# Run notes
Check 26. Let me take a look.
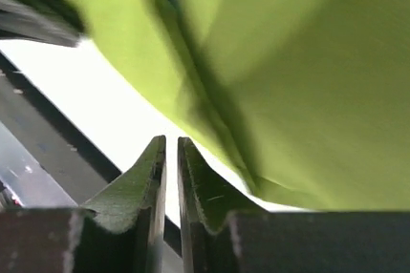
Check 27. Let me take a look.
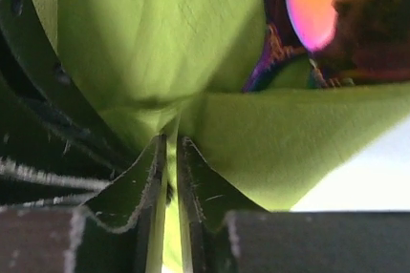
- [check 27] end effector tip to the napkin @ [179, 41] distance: 4.6 cm
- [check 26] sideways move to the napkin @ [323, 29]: Right by 4.3 cm
